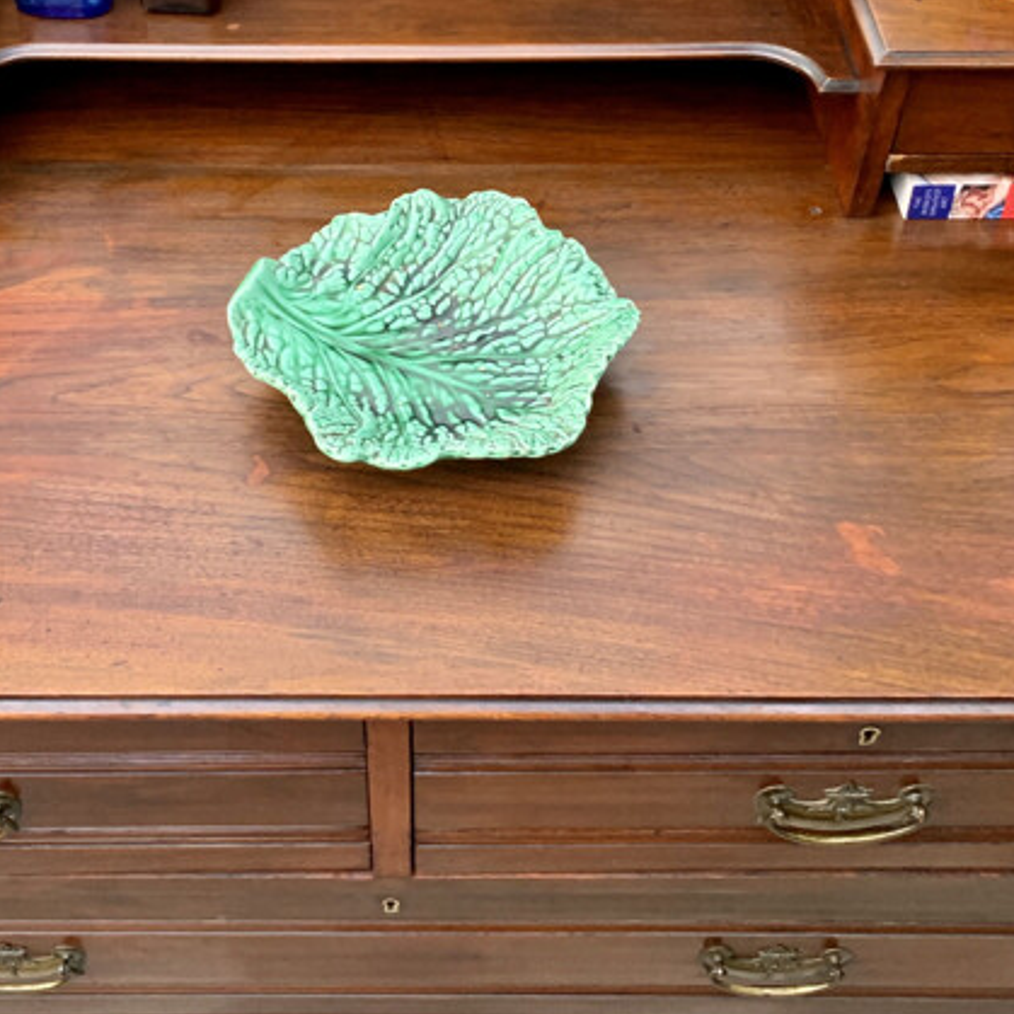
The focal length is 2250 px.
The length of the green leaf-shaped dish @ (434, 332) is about 0.23m.
